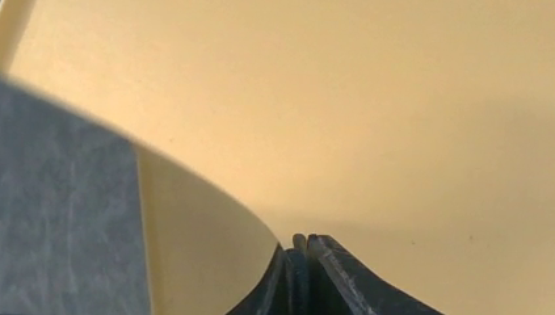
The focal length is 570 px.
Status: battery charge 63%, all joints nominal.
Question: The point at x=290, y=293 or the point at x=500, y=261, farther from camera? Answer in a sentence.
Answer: My answer is the point at x=500, y=261.

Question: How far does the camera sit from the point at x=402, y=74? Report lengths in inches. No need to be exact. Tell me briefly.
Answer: Roughly 10 inches.

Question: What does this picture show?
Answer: It shows a close view of your dark gripper tips in front of a large, smooth pale yellow surface with a curved edge, with a mottled grey surface visible at the left.

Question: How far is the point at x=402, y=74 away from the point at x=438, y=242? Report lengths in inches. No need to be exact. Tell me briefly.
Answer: 3 inches

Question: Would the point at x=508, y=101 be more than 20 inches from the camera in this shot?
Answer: no

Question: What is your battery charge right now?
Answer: 63%

